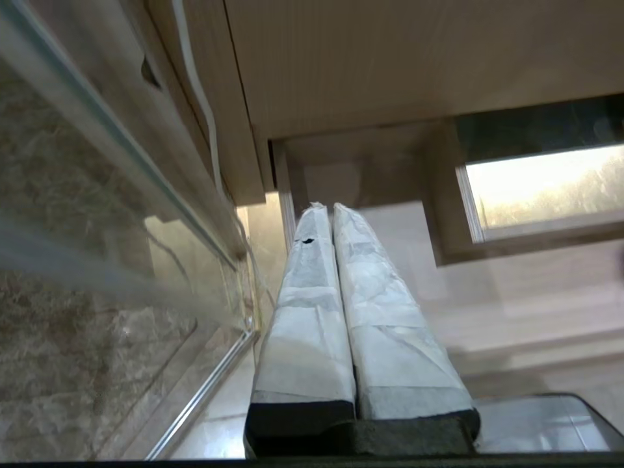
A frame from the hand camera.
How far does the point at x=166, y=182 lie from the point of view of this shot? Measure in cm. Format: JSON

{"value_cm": 38}

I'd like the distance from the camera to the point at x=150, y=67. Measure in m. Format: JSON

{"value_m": 0.29}

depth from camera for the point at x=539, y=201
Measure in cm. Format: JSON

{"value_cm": 65}

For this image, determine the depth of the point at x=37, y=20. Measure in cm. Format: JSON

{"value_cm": 20}

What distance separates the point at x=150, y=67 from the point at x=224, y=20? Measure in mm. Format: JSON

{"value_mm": 66}

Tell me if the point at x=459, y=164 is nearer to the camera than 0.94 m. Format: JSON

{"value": true}

